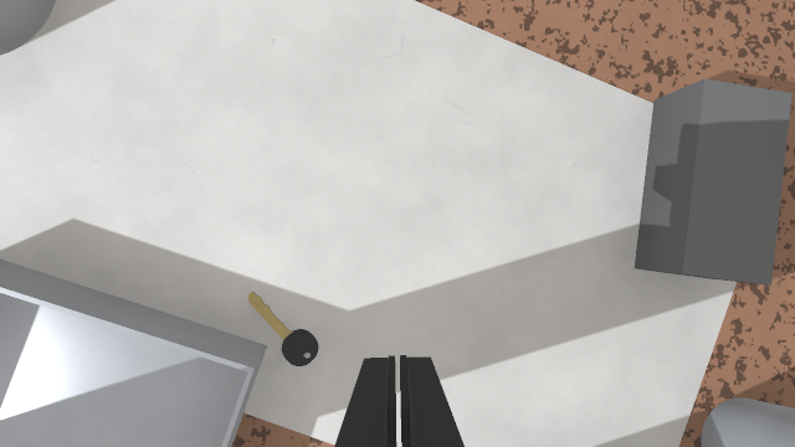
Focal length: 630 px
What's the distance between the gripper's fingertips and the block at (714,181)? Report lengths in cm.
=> 26.2 centimetres
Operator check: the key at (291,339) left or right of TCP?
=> left
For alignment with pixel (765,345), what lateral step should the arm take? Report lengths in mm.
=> 236 millimetres to the right
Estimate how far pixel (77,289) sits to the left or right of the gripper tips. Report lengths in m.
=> 0.171 metres to the left
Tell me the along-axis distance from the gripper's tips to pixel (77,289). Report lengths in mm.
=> 185 millimetres
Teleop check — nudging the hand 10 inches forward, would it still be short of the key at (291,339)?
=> no
